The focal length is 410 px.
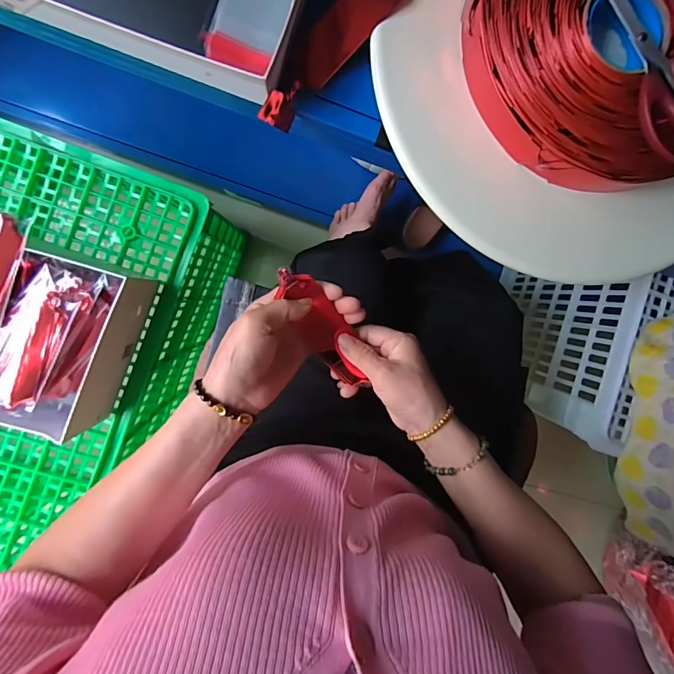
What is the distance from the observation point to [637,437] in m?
0.465

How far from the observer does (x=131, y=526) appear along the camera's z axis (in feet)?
1.051

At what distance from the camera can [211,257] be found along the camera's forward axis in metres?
0.735

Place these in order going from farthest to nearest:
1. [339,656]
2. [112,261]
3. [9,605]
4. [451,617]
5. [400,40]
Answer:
[112,261] > [400,40] > [9,605] > [451,617] > [339,656]

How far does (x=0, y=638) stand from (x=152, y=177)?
0.509 meters

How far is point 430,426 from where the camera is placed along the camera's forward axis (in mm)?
351

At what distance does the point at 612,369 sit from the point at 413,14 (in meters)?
0.490

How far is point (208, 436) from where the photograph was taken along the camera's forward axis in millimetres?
329

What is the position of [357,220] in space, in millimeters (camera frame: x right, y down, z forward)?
(43, -233, 781)

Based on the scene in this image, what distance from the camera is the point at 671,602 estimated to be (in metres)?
0.918

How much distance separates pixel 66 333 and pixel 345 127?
1.308ft

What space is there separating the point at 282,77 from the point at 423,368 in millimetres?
283

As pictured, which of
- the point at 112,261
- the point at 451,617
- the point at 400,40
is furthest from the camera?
the point at 112,261

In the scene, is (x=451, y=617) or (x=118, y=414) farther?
(x=118, y=414)

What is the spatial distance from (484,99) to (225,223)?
1.733 ft

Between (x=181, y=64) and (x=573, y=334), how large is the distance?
24.92 inches

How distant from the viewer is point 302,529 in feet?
0.853

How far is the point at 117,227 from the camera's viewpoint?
22.91 inches

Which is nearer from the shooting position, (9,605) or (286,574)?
(286,574)

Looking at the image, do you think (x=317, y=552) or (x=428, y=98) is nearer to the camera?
(x=317, y=552)

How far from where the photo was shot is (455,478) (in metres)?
0.358

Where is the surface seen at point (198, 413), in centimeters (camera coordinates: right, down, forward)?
(-10.1, 5.4, 32.3)

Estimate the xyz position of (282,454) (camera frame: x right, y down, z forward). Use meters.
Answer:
(-0.047, 0.103, 0.389)
